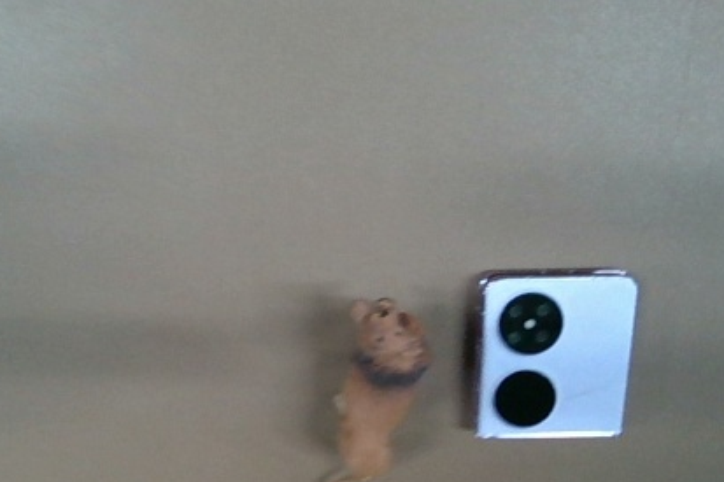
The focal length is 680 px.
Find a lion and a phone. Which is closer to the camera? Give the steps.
Lion: pixel (391, 358), depth ≈ 27.8 cm
Phone: pixel (551, 332), depth ≈ 32.7 cm
Depths: 27.8 < 32.7
Closer to the camera: lion
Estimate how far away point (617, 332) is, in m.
0.328
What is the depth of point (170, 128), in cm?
32.3
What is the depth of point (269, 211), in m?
0.333
